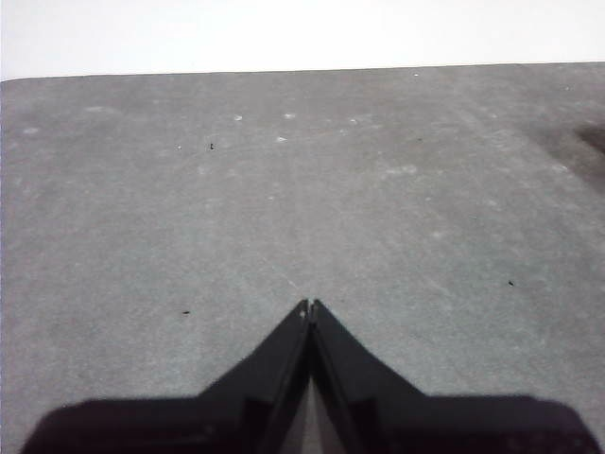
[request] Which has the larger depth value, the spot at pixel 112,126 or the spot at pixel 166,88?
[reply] The farther one is the spot at pixel 166,88.
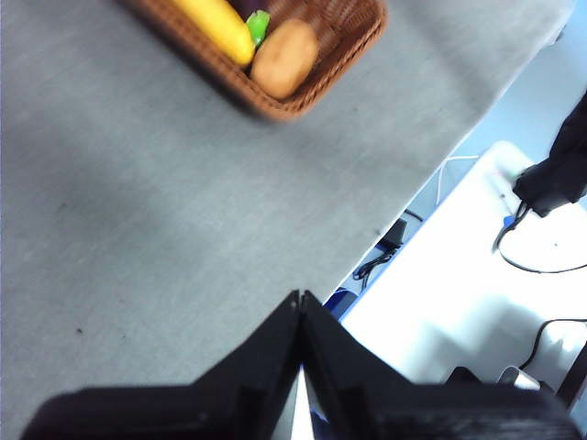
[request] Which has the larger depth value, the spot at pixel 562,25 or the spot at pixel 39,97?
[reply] The farther one is the spot at pixel 562,25.
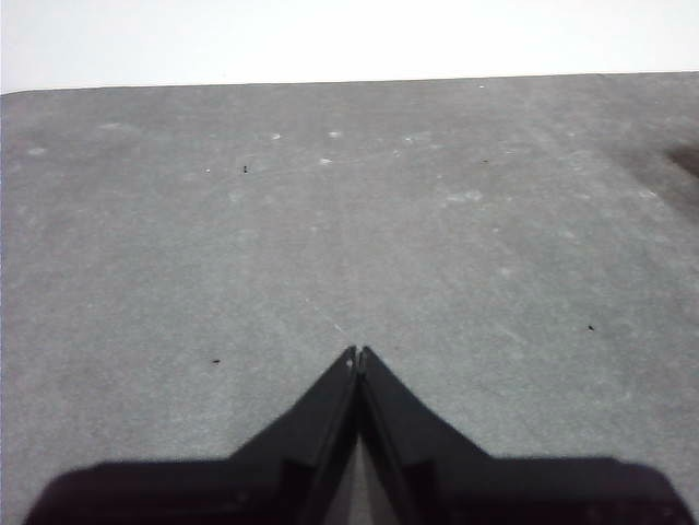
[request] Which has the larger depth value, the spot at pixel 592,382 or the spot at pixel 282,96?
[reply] The farther one is the spot at pixel 282,96.
